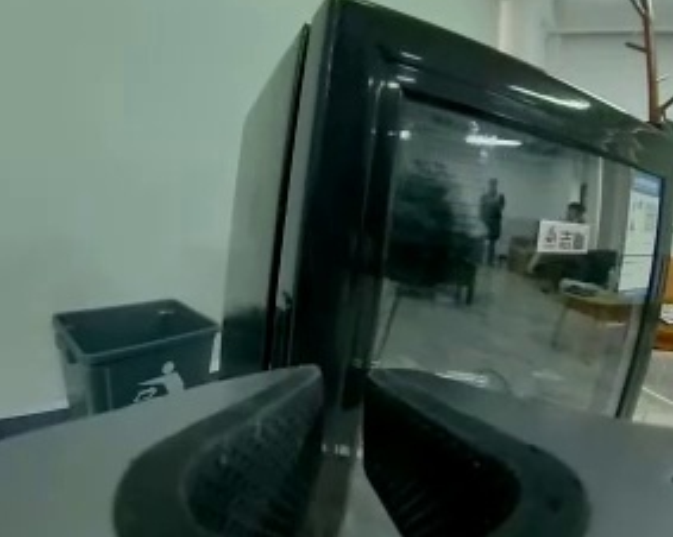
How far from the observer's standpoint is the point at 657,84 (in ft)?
2.548

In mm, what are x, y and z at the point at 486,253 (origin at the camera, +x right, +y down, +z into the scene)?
(78, -6, 181)

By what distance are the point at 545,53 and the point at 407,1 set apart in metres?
2.339

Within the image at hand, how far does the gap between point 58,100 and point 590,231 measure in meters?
0.736

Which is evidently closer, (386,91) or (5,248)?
(386,91)

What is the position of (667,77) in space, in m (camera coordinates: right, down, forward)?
(2.904, -1.501, 2.141)

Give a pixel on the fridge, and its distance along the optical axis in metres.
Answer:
[488,229], 0.179 metres

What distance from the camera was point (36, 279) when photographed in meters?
0.531

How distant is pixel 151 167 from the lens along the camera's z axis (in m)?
0.642

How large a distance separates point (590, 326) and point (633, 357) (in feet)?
0.364

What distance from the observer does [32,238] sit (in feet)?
1.663

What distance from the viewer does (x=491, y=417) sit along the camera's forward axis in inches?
3.16

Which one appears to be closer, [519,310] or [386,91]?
[386,91]

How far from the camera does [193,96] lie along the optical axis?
65.6cm

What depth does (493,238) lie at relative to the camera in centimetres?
18.1

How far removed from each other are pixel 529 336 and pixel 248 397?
0.181 metres

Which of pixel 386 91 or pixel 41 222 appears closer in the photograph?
pixel 386 91

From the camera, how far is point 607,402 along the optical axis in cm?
30.3
